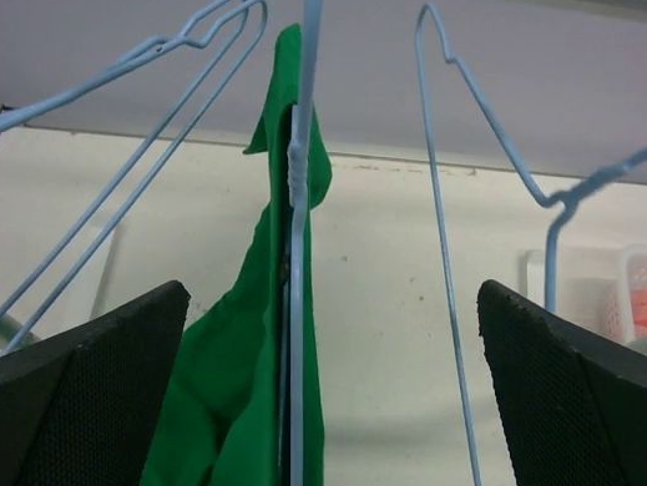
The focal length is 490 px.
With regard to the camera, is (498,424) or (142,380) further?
(498,424)

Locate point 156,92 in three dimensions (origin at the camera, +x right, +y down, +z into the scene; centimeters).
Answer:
(-21.6, -19.5, 63.9)

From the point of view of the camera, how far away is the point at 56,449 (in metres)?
0.090

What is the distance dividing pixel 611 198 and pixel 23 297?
79.5 cm

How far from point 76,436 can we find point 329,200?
1.900ft

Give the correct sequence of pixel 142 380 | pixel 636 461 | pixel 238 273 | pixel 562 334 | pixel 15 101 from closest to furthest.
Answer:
1. pixel 636 461
2. pixel 562 334
3. pixel 142 380
4. pixel 238 273
5. pixel 15 101

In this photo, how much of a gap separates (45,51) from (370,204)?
1.437 ft

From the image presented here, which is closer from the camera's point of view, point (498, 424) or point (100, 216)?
point (498, 424)

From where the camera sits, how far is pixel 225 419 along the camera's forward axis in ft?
1.678

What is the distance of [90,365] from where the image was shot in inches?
3.90

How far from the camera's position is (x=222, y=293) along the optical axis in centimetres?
59.1

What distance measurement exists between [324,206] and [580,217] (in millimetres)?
371

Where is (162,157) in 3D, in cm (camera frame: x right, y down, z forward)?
(-20.5, -11.0, 63.3)

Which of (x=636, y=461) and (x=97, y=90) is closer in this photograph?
(x=636, y=461)

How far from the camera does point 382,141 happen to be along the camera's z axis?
680mm

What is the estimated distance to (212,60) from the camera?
0.550m

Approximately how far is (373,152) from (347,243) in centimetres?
14.9

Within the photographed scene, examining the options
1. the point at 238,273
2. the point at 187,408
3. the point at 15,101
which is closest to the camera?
the point at 187,408

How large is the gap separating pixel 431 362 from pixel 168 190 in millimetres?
402

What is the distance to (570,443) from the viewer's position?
89mm

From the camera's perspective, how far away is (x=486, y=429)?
1.769 ft

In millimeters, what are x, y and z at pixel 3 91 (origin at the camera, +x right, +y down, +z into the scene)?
(-421, -200, 657)

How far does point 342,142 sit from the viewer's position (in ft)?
2.262
